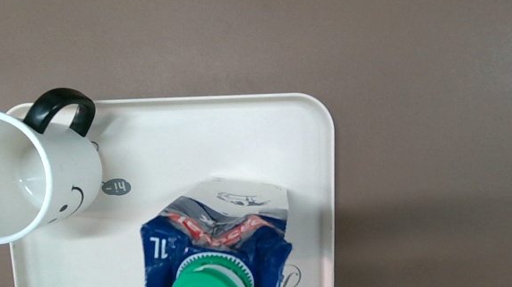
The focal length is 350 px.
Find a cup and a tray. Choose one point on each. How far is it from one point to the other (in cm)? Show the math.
Cup: at (36, 172), depth ≈ 31.8 cm
Tray: at (78, 268), depth ≈ 34.0 cm
Gap in the image plane ≈ 9.8 cm
Depth gap = 34.0 − 31.8 = 2.2 cm
Distance = √(gap in the image plane² + depth gap²) = √(9.8² + 2.2²) = 10.0 cm
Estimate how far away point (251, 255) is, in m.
0.140
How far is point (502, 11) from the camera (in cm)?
29.5
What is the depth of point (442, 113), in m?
0.307
